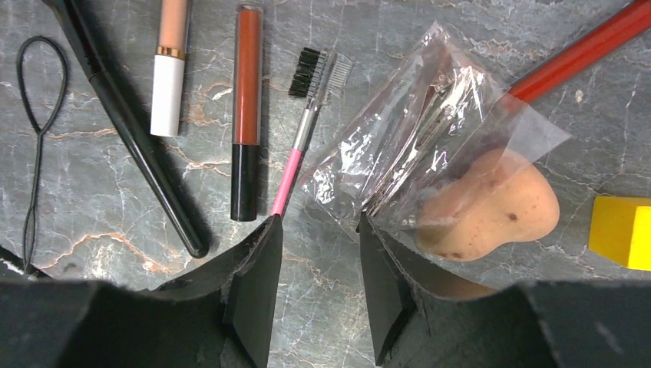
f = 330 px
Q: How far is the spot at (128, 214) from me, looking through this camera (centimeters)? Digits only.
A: 19.0
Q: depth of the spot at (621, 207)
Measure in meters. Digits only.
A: 0.131
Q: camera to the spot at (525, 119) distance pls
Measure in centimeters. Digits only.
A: 14.0
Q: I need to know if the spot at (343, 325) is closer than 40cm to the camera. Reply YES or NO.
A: YES.
